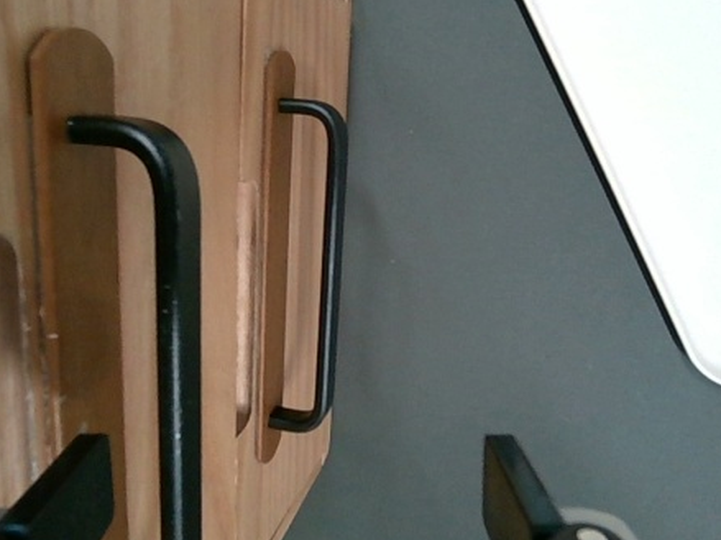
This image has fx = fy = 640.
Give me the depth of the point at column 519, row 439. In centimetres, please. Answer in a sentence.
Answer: The point at column 519, row 439 lies at roughly 45.5 centimetres from the camera.
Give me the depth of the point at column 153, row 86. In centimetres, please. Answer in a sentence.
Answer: The point at column 153, row 86 lies at roughly 19.9 centimetres from the camera.
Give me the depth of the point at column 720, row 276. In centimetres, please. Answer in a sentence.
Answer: The point at column 720, row 276 lies at roughly 39.3 centimetres from the camera.
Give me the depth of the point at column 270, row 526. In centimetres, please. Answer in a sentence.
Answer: The point at column 270, row 526 lies at roughly 37.6 centimetres from the camera.
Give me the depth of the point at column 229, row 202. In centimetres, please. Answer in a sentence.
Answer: The point at column 229, row 202 lies at roughly 26.2 centimetres from the camera.
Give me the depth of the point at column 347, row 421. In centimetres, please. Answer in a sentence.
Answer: The point at column 347, row 421 lies at roughly 48.8 centimetres from the camera.
